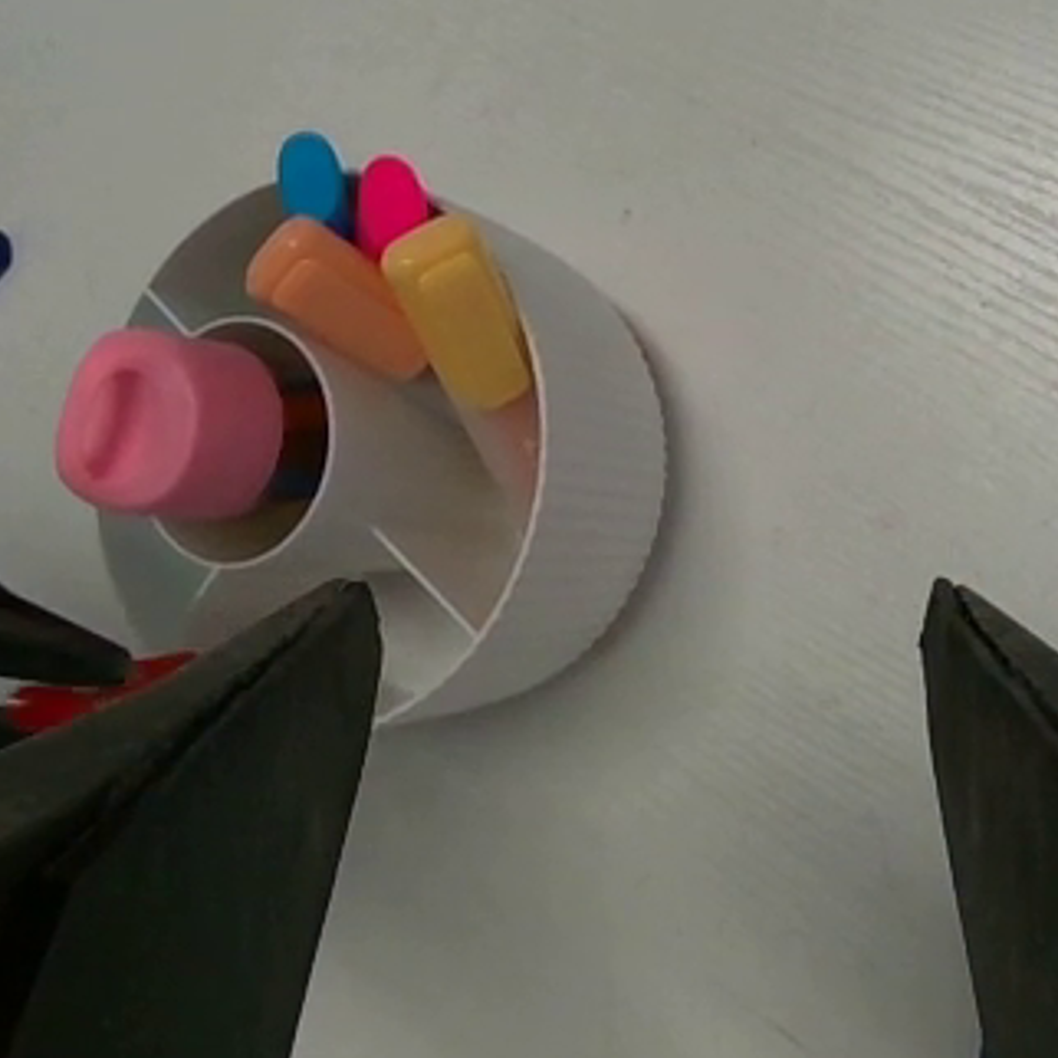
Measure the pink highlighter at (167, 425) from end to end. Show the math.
Actual span ≈ 4.7 cm
Endpoints: (63, 411), (281, 442)
Span in the image = sqrt((281 - 63)^2 + (442 - 411)^2) = 220 px
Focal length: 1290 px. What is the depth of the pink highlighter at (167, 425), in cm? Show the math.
Depth = focal length * actual span / span in the image = 1290 * 4.7 / 220 = 27.6 cm
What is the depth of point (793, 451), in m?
0.38
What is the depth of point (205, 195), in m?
0.48
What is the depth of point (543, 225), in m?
0.42
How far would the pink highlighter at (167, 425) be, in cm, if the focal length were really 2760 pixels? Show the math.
Depth = focal length * actual span / span in the image = 2760 * 4.7 / 220 = 59.0 cm
